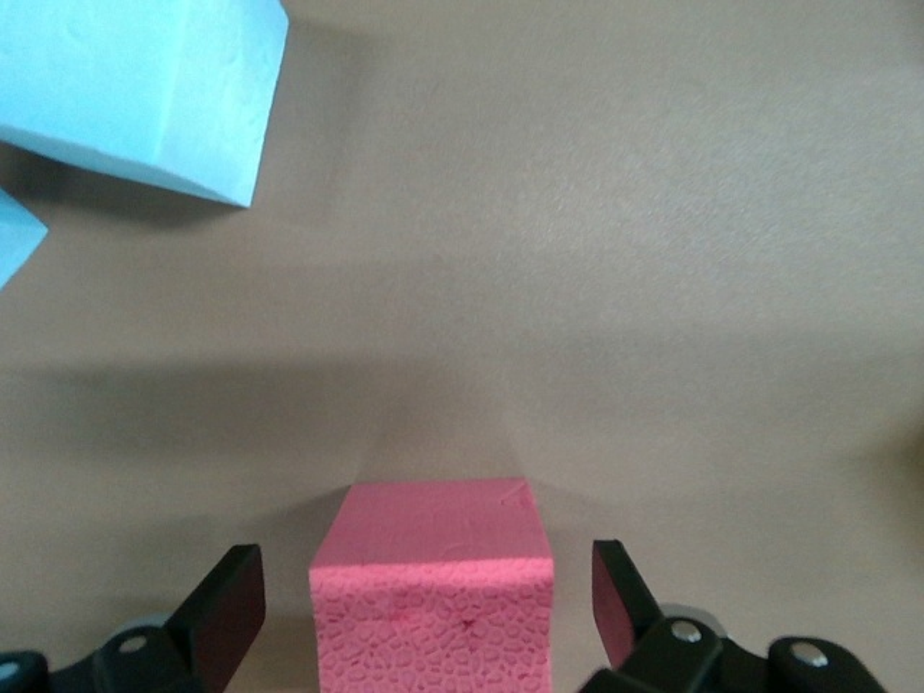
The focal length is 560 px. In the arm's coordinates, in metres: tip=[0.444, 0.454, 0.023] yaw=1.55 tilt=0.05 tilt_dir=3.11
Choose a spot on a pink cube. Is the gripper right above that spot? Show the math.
Pink cube: pixel (433, 594)
Going straight down, the gripper lands at: (428, 552)
Offset right in the image: about 0.004 m
Offset up in the image: about 0.005 m (measured in the arm's xy plane; from this camera angle, the point appears below the landing spot)
Image right, in the arm's axes = (cos(yaw), sin(yaw)) = (cos(1.55), sin(1.55)) = (0.021, 1.000)
Image up, in the arm's axes = (-sin(yaw), cos(yaw)) = (-1.000, 0.021)
Move = offset right * image right + offset up * image up = 0.004 * (0.021, 1.000) + 0.005 * (-1.000, 0.021) = (-0.005, 0.004) m
Target = tip + move = (0.444, 0.454) + (-0.005, 0.004) = (0.439, 0.458) m
Length of the move = sqrt((-0.005)^2 + 0.004^2) = 0.006 m
Lined up (within 0.02 m)? 0.006 < 0.02, so yes
